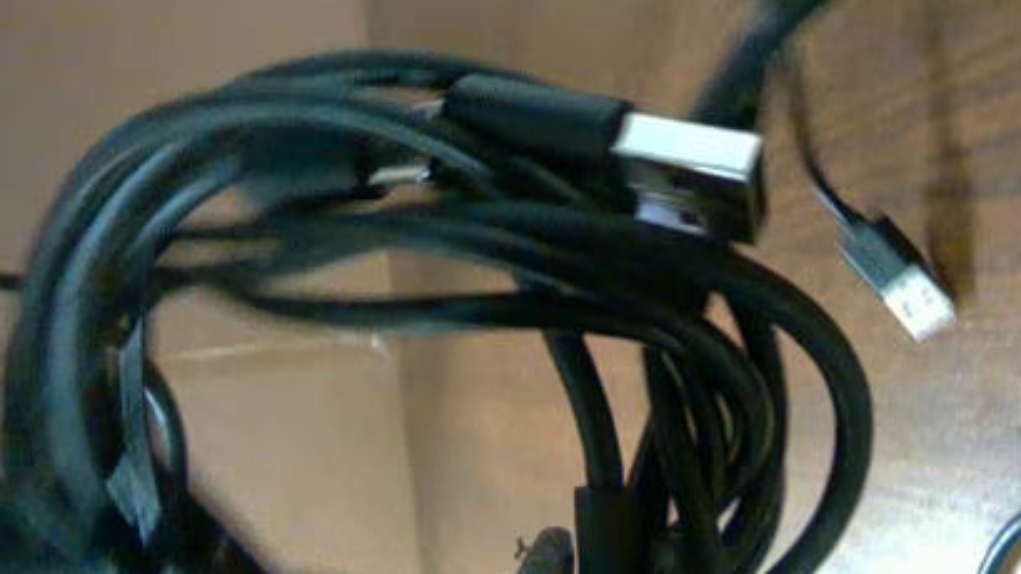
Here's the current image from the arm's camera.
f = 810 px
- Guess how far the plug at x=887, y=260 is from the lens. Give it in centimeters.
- 20 cm
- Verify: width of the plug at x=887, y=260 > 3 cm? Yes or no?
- No
